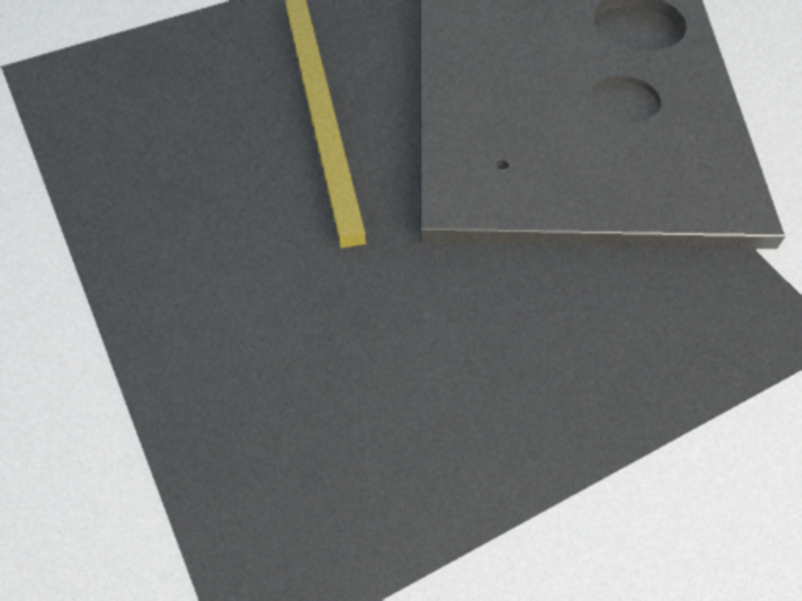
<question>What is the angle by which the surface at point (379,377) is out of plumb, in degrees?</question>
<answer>90°</answer>
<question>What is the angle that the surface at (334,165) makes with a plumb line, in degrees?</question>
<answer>89°</answer>
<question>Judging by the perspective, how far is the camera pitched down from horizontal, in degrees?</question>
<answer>55°</answer>
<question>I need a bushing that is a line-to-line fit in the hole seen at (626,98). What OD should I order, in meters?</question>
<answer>0.04 metres</answer>
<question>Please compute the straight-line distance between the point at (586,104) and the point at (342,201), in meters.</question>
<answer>0.14 metres</answer>
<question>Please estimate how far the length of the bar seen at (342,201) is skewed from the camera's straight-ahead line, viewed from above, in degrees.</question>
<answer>14°</answer>
